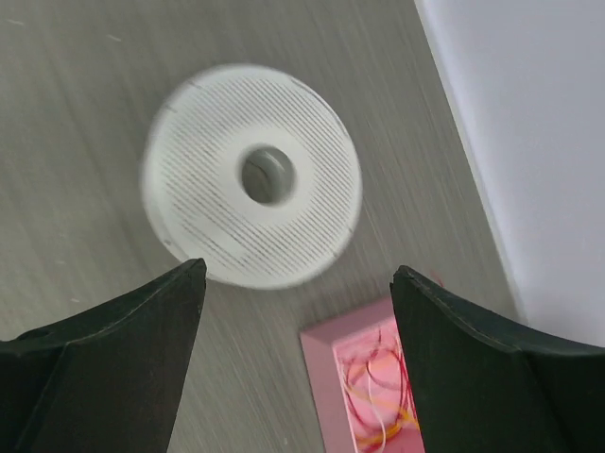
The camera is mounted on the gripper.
<question>Along the approach direction, how far must the gripper still advance to reach the white perforated spool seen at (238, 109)?
[a] 33.7 cm
[b] 12.0 cm
[c] 20.1 cm</question>
<answer>c</answer>
<question>In which direction and by how much should the end effector translate sideways to align with the white perforated spool?
[a] 5.5 cm left
[b] 5.5 cm right</question>
<answer>a</answer>
<question>tool tip to the pink box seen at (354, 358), distance please
[a] 48.5 cm
[b] 30.8 cm
[c] 76.5 cm
[d] 120.5 cm</question>
<answer>b</answer>
